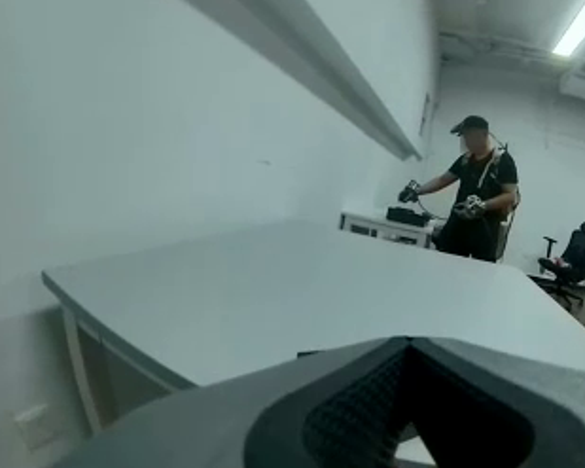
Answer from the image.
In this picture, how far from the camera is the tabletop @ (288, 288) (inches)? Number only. 22.2
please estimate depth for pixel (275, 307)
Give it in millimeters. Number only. 485
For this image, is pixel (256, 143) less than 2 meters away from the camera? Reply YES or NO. YES.
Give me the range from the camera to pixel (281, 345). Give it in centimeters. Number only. 38.4
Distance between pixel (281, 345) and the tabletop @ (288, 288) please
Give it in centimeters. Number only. 18.5
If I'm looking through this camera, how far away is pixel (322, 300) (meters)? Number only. 0.530
